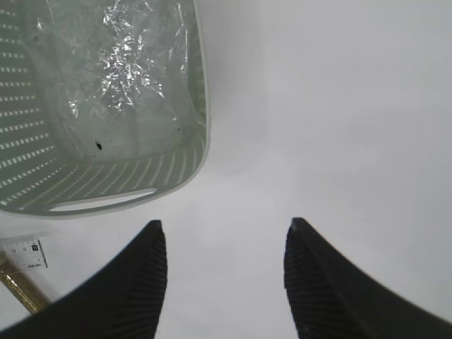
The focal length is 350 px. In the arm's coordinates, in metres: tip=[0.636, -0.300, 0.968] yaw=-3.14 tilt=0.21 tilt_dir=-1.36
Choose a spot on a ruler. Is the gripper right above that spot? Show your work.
Ruler: at (24, 252)
Spot straight below the gripper: (229, 141)
Offset right in the image ≈ -0.180 m
Offset up in the image ≈ -0.099 m
Image right, in the arm's axes = (cos(yaw), sin(yaw)) = (cos(-3.14), sin(-3.14)) = (-1.000, -0.002)
Image up, in the arm's axes = (-sin(yaw), cos(yaw)) = (0.002, -1.000)
Move = offset right × image right + offset up × image up = -0.180 × (-1.000, -0.002) + (-0.099) × (0.002, -1.000) = (0.180, 0.099) m
Goal = tip + move = (0.636, -0.300) + (0.180, 0.099) = (0.816, -0.201) m
Distance to move = √(0.180² + 0.099²) = 0.205 m
Lined up (within 0.02 m)? 0.205 ≥ 0.02, so no
